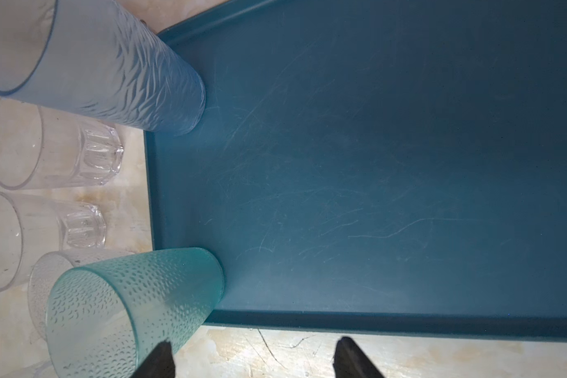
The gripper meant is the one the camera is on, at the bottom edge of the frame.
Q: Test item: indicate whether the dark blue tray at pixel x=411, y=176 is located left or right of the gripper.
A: Right
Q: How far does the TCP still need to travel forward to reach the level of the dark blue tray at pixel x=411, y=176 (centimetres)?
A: 12.8 cm
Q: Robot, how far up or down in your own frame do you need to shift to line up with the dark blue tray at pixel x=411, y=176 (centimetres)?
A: Up 1.1 cm
